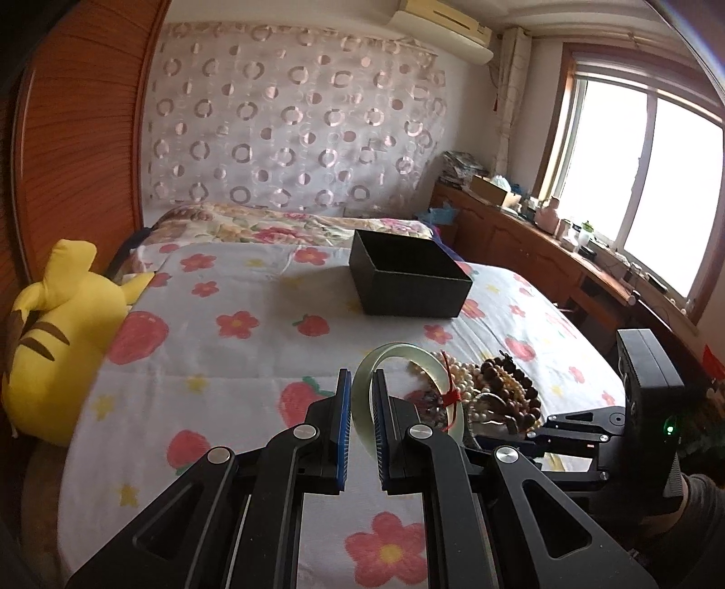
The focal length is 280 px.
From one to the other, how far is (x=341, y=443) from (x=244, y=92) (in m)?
2.15

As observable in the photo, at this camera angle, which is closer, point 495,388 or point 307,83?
point 495,388

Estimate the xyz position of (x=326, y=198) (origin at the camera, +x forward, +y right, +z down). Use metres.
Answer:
(2.053, -0.276, -0.862)

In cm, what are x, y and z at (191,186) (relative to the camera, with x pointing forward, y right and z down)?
(163.5, -126.3, -90.2)

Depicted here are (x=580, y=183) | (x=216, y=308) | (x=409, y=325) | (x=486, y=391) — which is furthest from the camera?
(x=580, y=183)

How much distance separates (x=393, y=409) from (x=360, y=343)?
0.19 metres

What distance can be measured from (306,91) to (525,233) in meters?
1.74

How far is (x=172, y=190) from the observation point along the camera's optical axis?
158.9cm

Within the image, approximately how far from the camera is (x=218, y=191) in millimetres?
1741

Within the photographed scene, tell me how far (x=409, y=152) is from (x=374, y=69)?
763mm

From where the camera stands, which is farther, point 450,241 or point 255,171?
point 450,241

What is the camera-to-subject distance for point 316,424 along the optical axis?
3.45 inches

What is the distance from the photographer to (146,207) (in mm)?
1560

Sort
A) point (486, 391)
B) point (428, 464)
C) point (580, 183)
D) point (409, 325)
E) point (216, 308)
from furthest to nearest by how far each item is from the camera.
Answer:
point (580, 183) → point (409, 325) → point (216, 308) → point (486, 391) → point (428, 464)

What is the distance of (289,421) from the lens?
0.19 m

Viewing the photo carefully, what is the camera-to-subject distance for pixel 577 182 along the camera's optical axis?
1.44 metres

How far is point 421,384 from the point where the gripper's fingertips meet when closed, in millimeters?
134

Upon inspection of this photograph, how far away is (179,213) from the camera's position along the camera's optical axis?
40.95 inches

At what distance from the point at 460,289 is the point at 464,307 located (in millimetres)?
73

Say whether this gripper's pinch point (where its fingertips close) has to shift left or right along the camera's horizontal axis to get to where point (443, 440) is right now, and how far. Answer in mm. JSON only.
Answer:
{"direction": "right", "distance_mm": 24}

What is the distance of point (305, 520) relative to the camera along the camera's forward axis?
131mm

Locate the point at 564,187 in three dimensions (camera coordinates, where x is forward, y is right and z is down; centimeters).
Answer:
(156.3, 154.8, -92.5)

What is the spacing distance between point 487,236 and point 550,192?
71.6 centimetres

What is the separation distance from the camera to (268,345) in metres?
0.25

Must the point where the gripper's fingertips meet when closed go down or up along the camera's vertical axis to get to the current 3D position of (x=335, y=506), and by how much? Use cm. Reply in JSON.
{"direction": "down", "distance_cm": 9.0}

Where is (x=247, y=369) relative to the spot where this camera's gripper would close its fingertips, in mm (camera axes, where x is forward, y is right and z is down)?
(90, -98, 17)

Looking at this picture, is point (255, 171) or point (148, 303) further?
point (255, 171)
